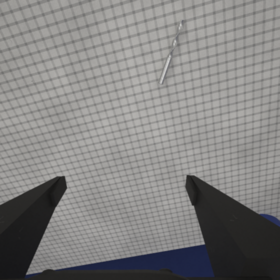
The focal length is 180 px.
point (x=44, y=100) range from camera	7.6 in
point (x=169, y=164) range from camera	8.9 in
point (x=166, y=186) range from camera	9.5 in
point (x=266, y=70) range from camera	7.2 in
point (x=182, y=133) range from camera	8.3 in
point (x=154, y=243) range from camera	11.3 in
